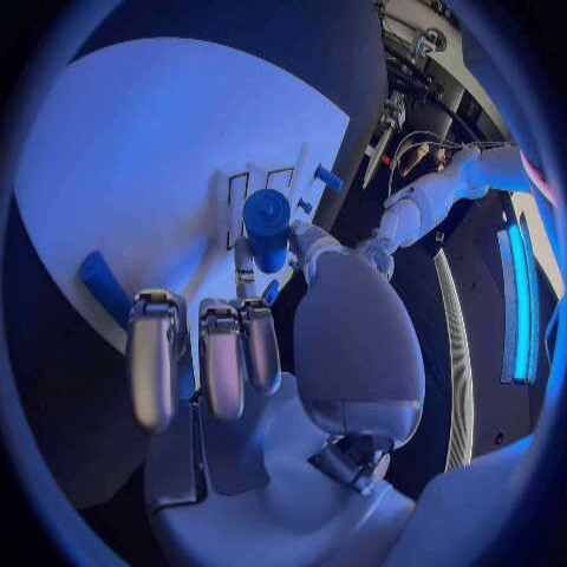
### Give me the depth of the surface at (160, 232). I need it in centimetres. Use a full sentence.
From where the picture was taken, the surface at (160, 232) is about 8.2 centimetres away.

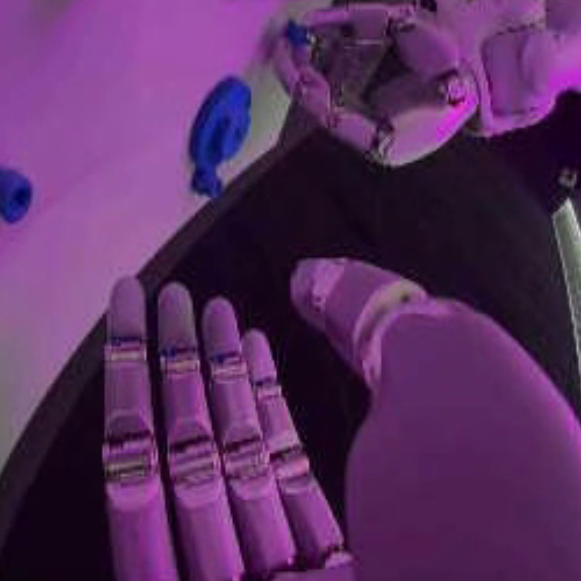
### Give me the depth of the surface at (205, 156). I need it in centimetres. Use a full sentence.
From where the picture was taken, the surface at (205, 156) is about 23.5 centimetres away.

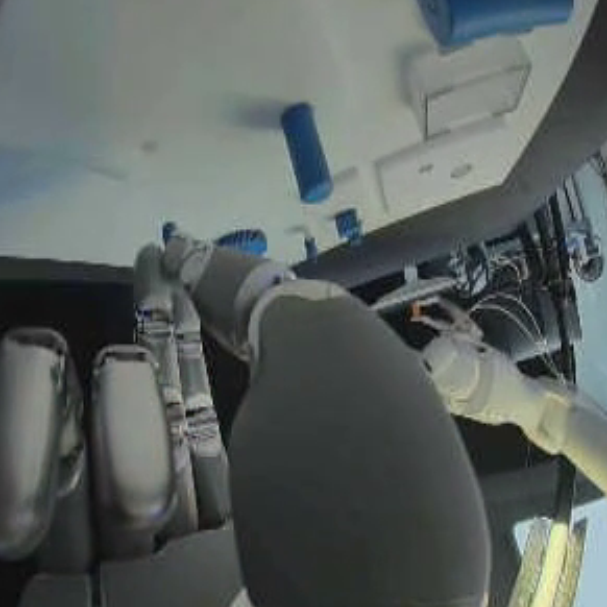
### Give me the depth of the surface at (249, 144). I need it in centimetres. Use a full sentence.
From where the picture was taken, the surface at (249, 144) is about 15.9 centimetres away.

